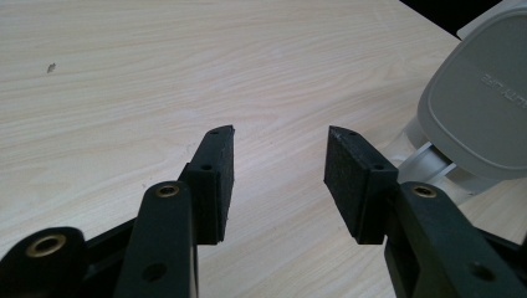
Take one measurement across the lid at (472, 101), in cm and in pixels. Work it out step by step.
Real size ≈ 8.0 cm
Edge pixels: (472, 31), (472, 173)
Size in pixels = 173 − 31 = 142 px
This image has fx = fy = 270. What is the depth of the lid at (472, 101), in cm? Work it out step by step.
Distance = focal length × real size ÷ size in pixels = 270 × 8.0 ÷ 142 = 15.2 cm
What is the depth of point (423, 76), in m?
0.426
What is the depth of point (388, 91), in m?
0.378
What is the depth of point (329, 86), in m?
0.353
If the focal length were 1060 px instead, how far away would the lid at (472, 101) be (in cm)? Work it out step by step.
Distance = focal length × real size ÷ size in pixels = 1060 × 8.0 ÷ 142 = 59.7 cm
